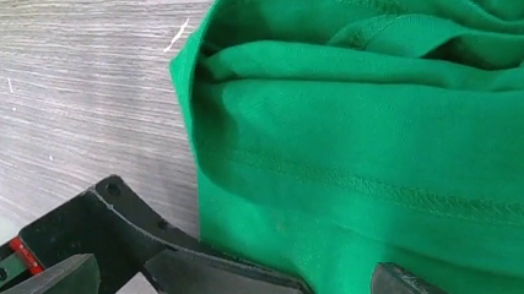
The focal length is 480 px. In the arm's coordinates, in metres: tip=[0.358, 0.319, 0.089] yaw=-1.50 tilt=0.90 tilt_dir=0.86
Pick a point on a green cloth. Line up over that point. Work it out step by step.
Green cloth: at (404, 90)
Going straight down, the gripper lands at: (317, 233)
Offset right in the picture ≈ 0.035 m
Offset up in the picture ≈ 0.055 m
Picture right, in the arm's axes = (cos(yaw), sin(yaw)) = (cos(-1.50), sin(-1.50)) = (0.071, -0.997)
Picture up, in the arm's axes = (-sin(yaw), cos(yaw)) = (0.997, 0.071)
Move = offset right · picture right + offset up · picture up = 0.035 · (0.071, -0.997) + 0.055 · (0.997, 0.071) = (0.057, -0.031) m
Target = tip + move = (0.358, 0.319) + (0.057, -0.031) = (0.415, 0.288) m
Distance to move = √(0.057² + (-0.031)²) = 0.065 m
Lined up already (within 0.02 m)? 0.065 ≥ 0.02, so no
